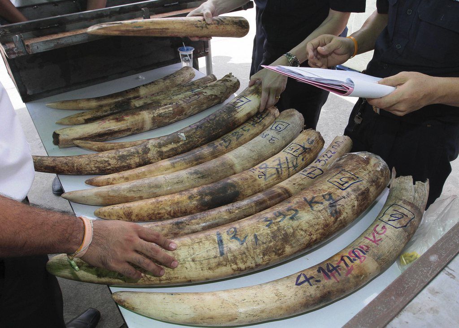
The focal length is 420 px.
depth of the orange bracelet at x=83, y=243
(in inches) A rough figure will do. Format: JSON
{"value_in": 24}
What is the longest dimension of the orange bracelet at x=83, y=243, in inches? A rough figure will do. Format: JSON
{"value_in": 3}
